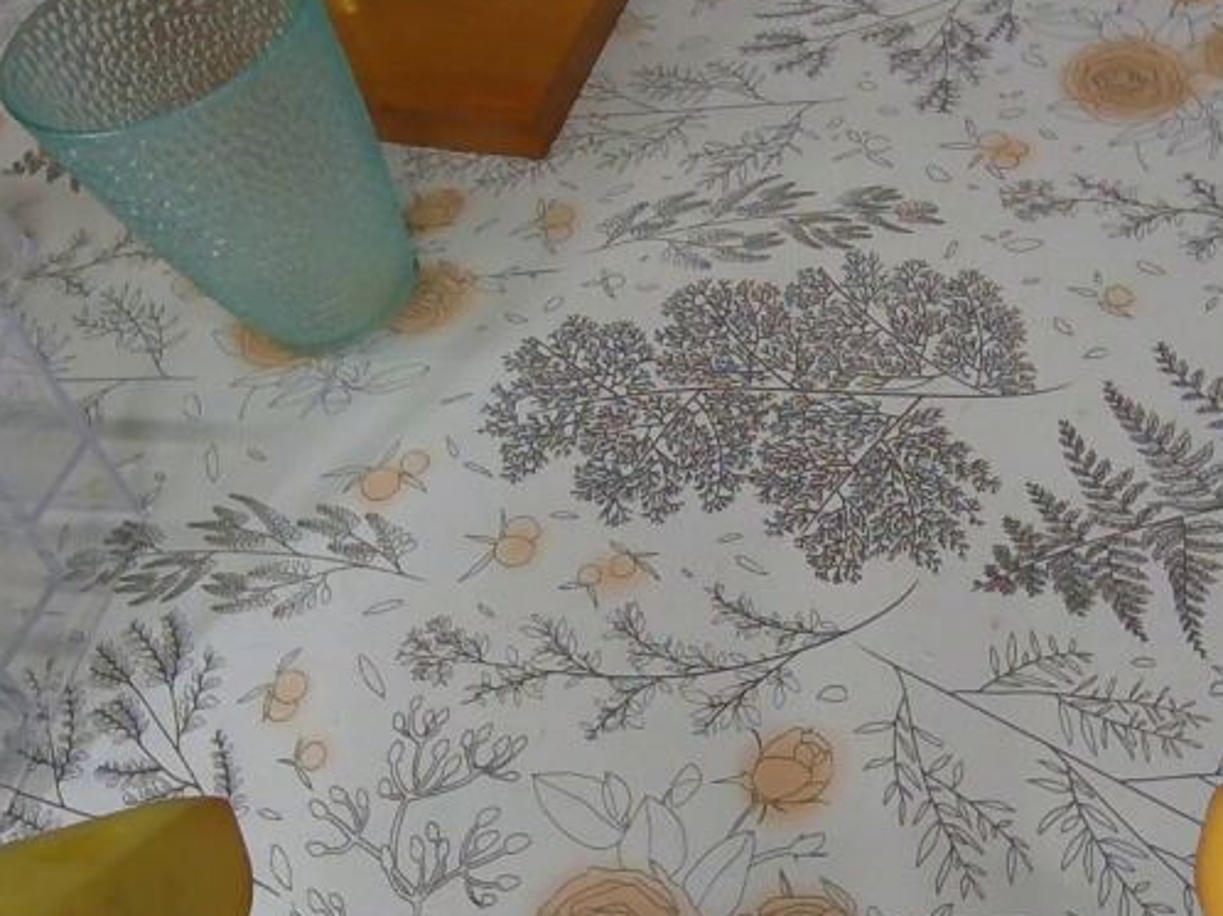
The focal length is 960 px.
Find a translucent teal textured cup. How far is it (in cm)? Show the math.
Pixel: (182, 79)
Endpoints: (141, 235), (336, 40)
Size in the image = √((336 - 141)² + (235 - 40)²) = 276 px
Physical size ≈ 6.9 cm
Distance from the camera = focal length · physical size / size in the image = 960 · 6.9 / 276 = 24.0 cm
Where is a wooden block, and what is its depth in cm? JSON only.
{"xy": [489, 13], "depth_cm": 35.0}
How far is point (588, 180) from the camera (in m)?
0.324
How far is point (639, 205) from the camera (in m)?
0.315
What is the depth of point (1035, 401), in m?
0.261
